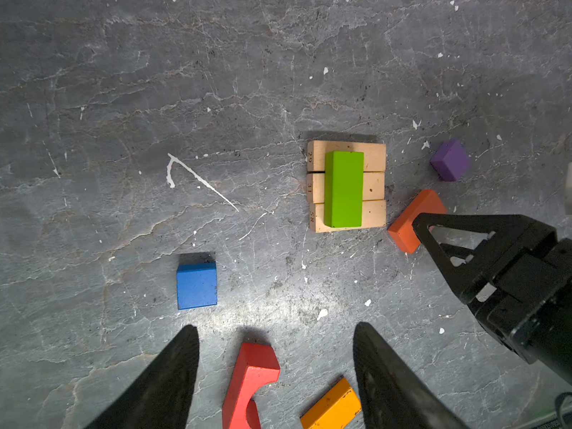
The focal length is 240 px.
where is the orange-red slab near (x=406, y=231) relative to the blue block near (x=197, y=285) in camera left/right, up/down, forward/back terms?
Answer: Right: 0.192 meters, up: 0.034 meters, forward: 0.053 meters.
Could the fingertips reach the red arch only by traveling more than 0.065 meters in a straight line? Yes or no?
Answer: Yes.
Measured from the camera's view, what's the offset of the purple cube near (x=450, y=159) from the blue block near (x=197, y=285) in left/right, up/down and forward/back?
Answer: Right: 0.242 meters, up: 0.102 meters, forward: 0.061 meters.
is the robot's hand on the left or right of the green slab near (x=344, y=188) in this shot?
Answer: Left.
I need the gripper to get closer to the orange bar. In the image, should it go down or up?
Answer: Down.
Someone wants to drag the purple cube near (x=450, y=159) to the orange bar. Do they drag it right or left in the picture?
Answer: Left.
